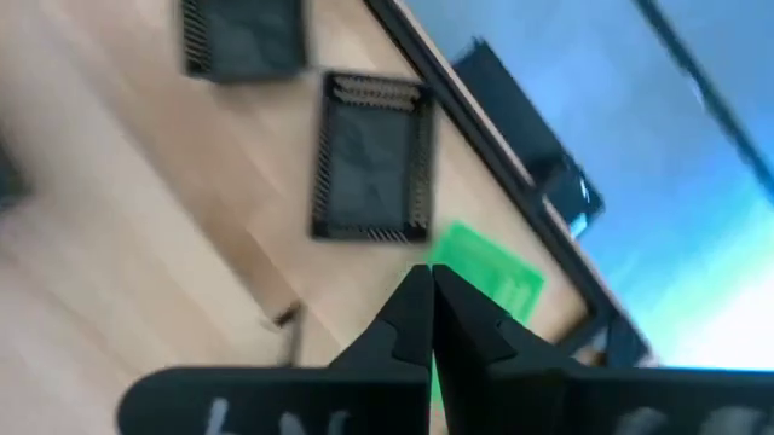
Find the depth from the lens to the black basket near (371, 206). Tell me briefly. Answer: Close to 411 mm.
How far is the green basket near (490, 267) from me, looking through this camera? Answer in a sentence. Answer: I'd say 401 mm.
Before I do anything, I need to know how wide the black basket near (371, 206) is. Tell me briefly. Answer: About 115 mm across.
